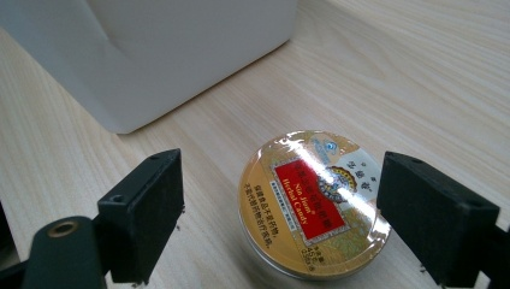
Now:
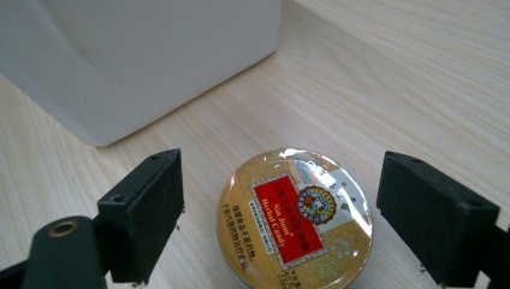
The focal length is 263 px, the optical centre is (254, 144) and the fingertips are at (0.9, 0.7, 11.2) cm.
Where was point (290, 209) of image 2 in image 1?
[311, 188]
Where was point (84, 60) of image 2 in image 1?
[115, 48]
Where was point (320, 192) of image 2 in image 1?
[340, 171]
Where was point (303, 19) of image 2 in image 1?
[316, 8]
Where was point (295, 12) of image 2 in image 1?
[308, 1]
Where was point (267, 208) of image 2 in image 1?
[288, 188]
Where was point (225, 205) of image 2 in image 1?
[247, 185]
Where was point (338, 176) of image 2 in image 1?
[358, 157]
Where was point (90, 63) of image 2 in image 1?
[121, 50]
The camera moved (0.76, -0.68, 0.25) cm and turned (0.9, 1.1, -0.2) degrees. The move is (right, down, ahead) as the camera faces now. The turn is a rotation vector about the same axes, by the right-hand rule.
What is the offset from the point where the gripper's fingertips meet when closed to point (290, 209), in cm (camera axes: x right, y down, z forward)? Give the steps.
Same point in image 1: (311, 188)
Lens distortion: small
Corrected for the turn = (311, 188) rotated by (-0.9, -1.1, 0.2) degrees = (306, 192)
Parallax in y = 192 - 209 = -17 px
Pixels from centre = 192 - 144 = 48 px
Depth = (focal length * move down - pixels from centre * move ahead) / parallax = (263 * (-0.68) - 48 * 0.25) / (-17) = (-178.84 - 12) / (-17) = -190.84 / (-17) = 11.2 cm
Right of the camera = (x - centre x) * depth / focal length = (290 - 254) * 11.2 / 263 = 1.5 cm
Down from the camera = (y - centre y) * depth / focal length = (209 - 144) * 11.2 / 263 = 2.8 cm
Offset = (right, down, depth) - fingertips = (1.5, 2.8, 11.2) - (0.9, 0.7, 11.2) = (0.6, 2.1, 0.0) cm
Would closing now pinch that exact spot? no
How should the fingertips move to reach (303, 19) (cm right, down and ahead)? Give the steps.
Same point in image 1: (316, 8)
Lens distortion: small
Corrected for the turn = (316, 8) rotated by (-0.9, -1.1, 0.2) degrees = (311, 14)
Parallax in x = 311 - 303 = 8 px, too small to triangulate
Depth ≈ 23.9 cm
Right of the camera = (x - centre x) * depth / focal length = (303 - 254) * 23.9 / 263 = 4.5 cm
Down from the camera = (y - centre y) * depth / focal length = (19 - 144) * 23.9 / 263 = -11.4 cm
Offset = (right, down, depth) - fingertips = (4.5, -11.4, 23.9) - (0.9, 0.7, 11.2) = (3.6, -12.1, 12.7) cm
Would closing now pinch that exact spot? no
